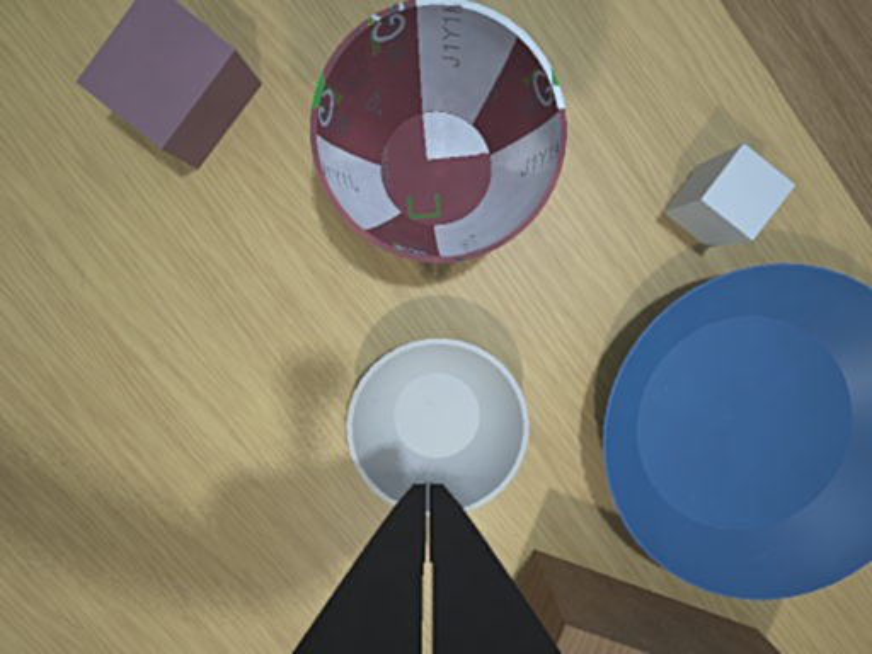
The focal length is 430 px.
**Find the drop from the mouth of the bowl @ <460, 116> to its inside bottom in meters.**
~0.06 m.

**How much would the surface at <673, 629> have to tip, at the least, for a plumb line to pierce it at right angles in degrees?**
~90°.

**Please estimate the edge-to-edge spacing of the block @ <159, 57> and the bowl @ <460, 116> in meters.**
~0.06 m.

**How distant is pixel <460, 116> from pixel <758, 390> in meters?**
~0.26 m.

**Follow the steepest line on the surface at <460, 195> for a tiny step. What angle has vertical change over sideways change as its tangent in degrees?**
~0°.

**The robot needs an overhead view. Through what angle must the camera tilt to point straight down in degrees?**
~5°.

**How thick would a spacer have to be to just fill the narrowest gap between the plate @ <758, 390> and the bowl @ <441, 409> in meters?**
~0.05 m.

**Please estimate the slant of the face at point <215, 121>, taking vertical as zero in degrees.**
~0°.

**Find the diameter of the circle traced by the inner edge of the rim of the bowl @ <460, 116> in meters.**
~0.12 m.

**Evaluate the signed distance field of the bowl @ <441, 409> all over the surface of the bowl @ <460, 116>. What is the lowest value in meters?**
~0.05 m.

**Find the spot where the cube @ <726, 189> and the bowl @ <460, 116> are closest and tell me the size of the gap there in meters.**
~0.09 m.

